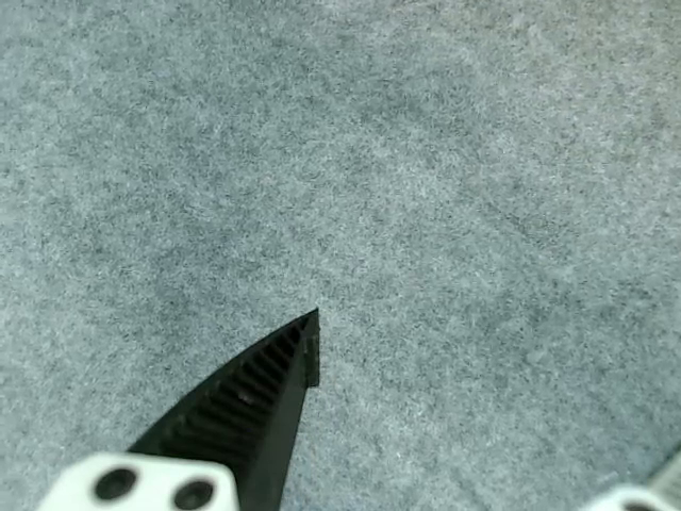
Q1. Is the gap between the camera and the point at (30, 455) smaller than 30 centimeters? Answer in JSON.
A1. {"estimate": true}

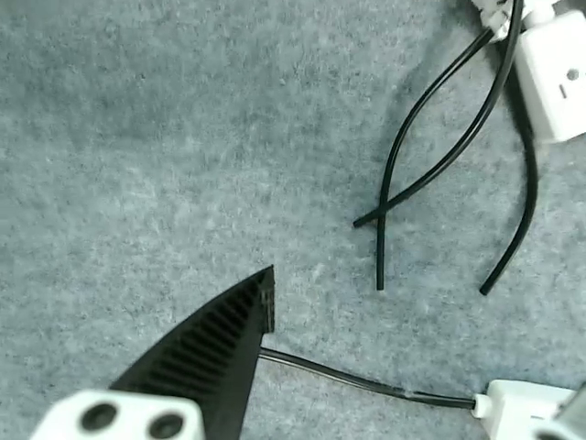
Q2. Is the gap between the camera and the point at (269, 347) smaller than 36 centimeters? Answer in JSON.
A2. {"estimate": true}

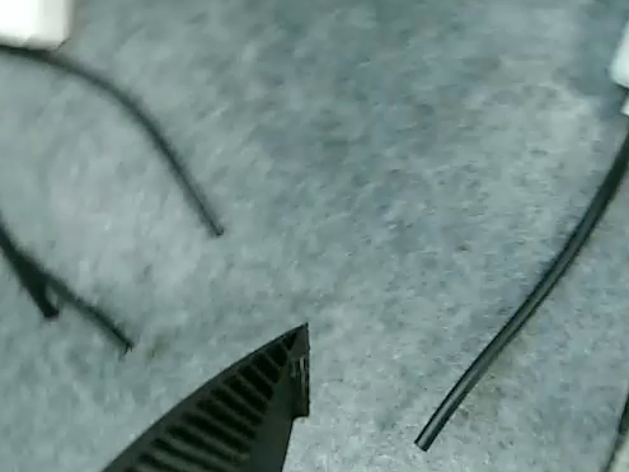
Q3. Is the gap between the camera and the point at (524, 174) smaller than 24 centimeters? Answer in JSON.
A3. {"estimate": true}

